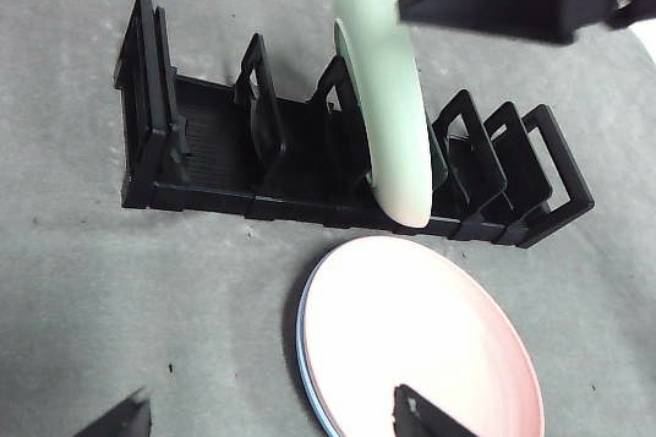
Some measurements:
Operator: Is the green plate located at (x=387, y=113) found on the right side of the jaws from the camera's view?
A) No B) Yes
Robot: B
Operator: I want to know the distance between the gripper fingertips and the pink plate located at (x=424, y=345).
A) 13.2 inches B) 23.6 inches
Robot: A
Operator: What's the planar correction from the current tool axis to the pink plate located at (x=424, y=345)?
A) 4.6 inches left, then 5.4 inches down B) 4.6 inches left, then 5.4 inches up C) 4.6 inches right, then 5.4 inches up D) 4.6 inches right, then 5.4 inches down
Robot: D
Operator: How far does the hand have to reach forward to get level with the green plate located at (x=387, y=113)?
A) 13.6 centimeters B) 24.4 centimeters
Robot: B
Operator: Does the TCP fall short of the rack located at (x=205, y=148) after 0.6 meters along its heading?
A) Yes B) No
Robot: B
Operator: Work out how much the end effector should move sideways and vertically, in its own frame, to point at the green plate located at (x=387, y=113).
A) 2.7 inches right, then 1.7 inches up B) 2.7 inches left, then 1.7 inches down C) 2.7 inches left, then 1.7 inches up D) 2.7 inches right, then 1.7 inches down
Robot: A
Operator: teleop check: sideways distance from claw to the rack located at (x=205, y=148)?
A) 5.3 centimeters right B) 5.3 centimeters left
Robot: B
